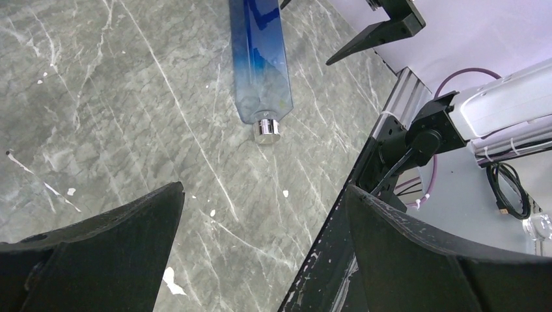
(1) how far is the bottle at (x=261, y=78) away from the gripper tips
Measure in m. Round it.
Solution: roughly 0.26 m
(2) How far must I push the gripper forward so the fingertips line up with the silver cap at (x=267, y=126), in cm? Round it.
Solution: roughly 18 cm
